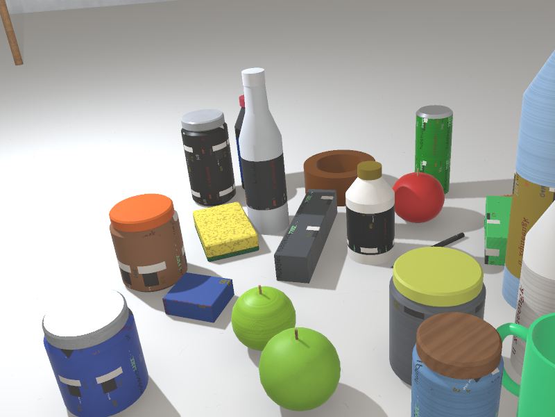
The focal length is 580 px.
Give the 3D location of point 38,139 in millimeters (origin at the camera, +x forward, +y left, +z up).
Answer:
(1318, 547, 158)

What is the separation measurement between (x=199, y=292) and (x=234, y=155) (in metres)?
0.489

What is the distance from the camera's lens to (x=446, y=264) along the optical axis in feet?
1.724

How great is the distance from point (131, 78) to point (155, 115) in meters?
0.433

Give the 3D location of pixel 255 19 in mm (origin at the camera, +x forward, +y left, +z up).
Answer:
(2553, 97, 838)

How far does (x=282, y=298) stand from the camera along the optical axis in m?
0.598

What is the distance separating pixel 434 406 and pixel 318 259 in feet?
1.207

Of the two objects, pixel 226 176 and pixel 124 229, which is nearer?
pixel 124 229

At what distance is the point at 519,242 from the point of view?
0.605 meters

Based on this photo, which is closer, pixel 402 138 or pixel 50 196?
pixel 50 196

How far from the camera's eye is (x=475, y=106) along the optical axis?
1253 millimetres

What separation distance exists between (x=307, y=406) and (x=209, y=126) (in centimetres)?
48.7

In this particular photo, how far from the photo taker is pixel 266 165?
2.577ft

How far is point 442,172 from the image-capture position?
868mm

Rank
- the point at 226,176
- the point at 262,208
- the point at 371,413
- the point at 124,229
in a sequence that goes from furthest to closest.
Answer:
the point at 226,176 > the point at 262,208 > the point at 124,229 > the point at 371,413

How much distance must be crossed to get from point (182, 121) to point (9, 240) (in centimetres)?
32.4

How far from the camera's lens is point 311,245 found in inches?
28.40

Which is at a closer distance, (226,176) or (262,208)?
(262,208)

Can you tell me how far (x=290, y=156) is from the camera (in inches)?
43.10

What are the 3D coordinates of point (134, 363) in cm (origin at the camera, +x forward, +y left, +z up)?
(54.8, 13.6, -14.7)

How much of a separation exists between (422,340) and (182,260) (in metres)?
0.403

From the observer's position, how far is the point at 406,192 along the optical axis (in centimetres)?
79.2

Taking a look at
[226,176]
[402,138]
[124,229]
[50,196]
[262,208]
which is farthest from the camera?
[402,138]
